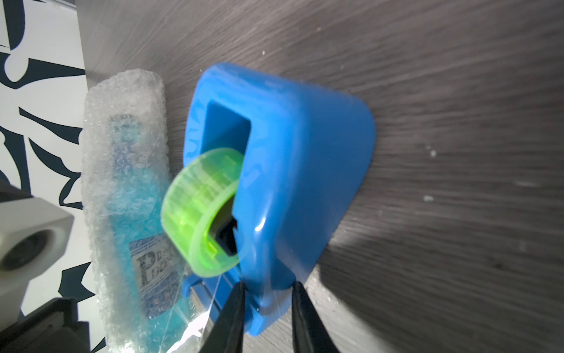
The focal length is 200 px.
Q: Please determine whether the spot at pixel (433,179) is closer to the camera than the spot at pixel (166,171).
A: yes
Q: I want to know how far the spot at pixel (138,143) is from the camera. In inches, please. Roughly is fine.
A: 7 inches
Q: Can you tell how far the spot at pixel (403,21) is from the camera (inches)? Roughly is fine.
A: 3 inches
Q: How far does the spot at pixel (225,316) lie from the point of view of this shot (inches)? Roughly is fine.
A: 3 inches
